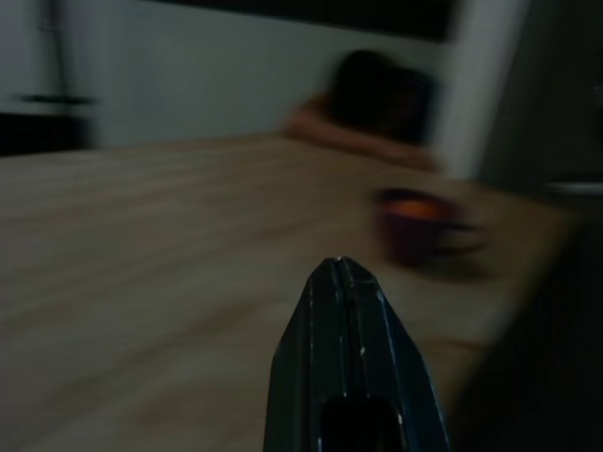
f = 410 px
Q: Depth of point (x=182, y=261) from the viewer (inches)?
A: 15.7 in
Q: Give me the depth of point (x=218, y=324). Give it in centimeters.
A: 31.4 cm
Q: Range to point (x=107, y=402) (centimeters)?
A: 23.9 cm
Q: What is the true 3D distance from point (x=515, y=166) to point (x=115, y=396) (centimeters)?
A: 84.8 cm
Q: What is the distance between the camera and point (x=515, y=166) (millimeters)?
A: 836 mm
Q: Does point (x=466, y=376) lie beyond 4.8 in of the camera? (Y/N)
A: Y
